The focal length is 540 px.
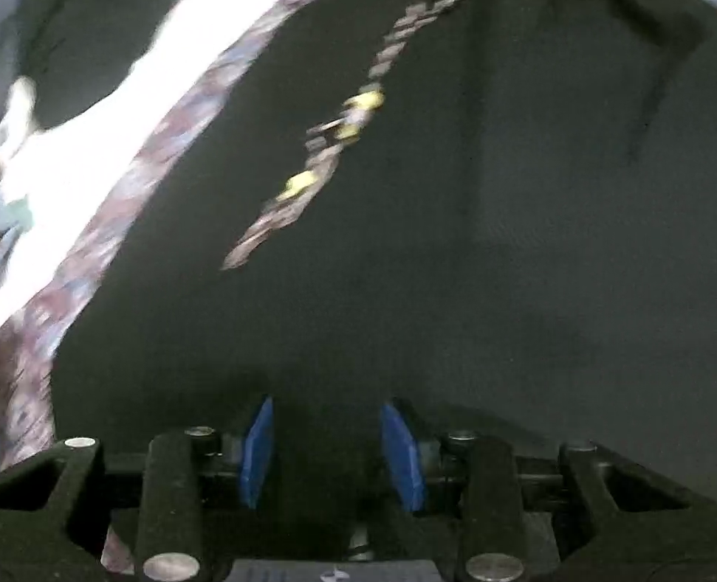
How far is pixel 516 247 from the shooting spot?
25.2cm

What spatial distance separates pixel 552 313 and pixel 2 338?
42.5cm

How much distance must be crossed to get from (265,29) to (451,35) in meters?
0.18

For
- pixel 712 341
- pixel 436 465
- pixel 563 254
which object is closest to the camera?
pixel 436 465

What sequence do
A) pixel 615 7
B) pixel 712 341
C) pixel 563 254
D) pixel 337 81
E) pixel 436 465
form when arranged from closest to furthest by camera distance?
pixel 436 465 → pixel 712 341 → pixel 563 254 → pixel 615 7 → pixel 337 81

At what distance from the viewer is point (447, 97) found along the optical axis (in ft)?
1.01

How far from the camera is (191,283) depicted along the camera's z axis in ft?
1.09

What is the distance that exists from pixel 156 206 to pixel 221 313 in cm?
12.8

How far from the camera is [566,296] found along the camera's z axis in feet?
0.76

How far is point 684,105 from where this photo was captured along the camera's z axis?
0.24 metres

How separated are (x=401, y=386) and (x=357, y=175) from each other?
0.14 m

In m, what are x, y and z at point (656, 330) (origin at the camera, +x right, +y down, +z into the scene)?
(0.128, 0.018, 0.211)

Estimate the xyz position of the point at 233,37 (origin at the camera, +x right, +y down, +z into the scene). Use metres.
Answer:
(-0.111, -0.229, 0.450)

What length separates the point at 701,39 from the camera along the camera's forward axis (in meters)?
0.25

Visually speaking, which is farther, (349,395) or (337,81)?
(337,81)

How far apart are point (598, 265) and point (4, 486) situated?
236 millimetres

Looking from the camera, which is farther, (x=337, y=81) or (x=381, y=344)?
(x=337, y=81)

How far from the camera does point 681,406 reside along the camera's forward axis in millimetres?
193

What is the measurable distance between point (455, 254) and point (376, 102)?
0.13 metres

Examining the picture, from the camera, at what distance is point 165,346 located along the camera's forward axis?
0.32 m

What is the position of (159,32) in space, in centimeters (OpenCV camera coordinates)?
(-19.9, -26.0, 48.4)

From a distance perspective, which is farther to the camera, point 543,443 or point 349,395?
point 349,395

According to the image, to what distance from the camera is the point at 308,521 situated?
0.23m
